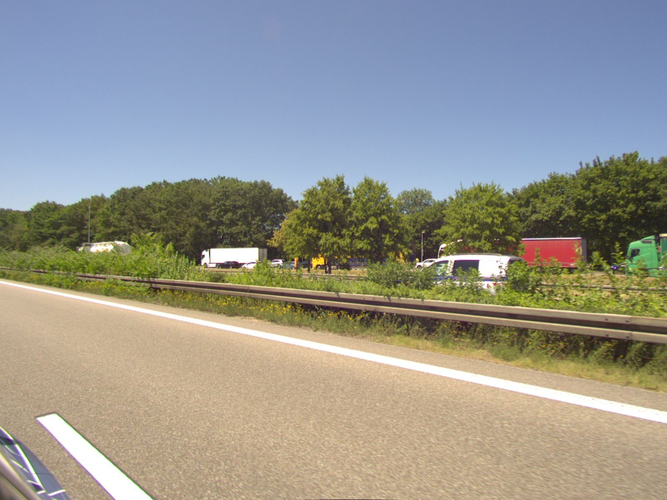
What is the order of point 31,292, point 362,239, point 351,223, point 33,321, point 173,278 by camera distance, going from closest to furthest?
point 33,321, point 173,278, point 31,292, point 362,239, point 351,223

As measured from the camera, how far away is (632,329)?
495 centimetres

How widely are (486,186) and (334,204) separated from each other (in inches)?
575

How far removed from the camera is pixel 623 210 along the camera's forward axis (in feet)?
157

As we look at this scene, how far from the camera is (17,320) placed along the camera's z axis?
9.91 metres

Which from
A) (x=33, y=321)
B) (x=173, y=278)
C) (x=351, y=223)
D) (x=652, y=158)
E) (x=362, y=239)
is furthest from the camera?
(x=652, y=158)

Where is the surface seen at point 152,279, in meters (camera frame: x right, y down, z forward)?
(-6.03, 0.95, 14.21)

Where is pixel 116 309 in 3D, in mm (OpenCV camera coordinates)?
(-5891, 1579, 11653)

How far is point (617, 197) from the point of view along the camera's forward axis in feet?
159

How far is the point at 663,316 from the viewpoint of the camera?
4711 millimetres

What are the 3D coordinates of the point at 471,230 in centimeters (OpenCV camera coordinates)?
(1146, -160, 3392)

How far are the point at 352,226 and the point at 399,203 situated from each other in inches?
259

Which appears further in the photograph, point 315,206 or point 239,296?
point 315,206

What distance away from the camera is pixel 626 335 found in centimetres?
497

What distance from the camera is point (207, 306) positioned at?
37.6 feet

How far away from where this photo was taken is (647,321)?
15.7 feet

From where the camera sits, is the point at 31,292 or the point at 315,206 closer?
the point at 31,292

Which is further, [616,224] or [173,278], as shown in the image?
[616,224]

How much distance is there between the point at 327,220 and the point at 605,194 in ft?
111

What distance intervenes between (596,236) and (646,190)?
7333 mm

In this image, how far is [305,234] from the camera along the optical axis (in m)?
42.1

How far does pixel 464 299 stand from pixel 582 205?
53765 millimetres

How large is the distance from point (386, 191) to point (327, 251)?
939cm
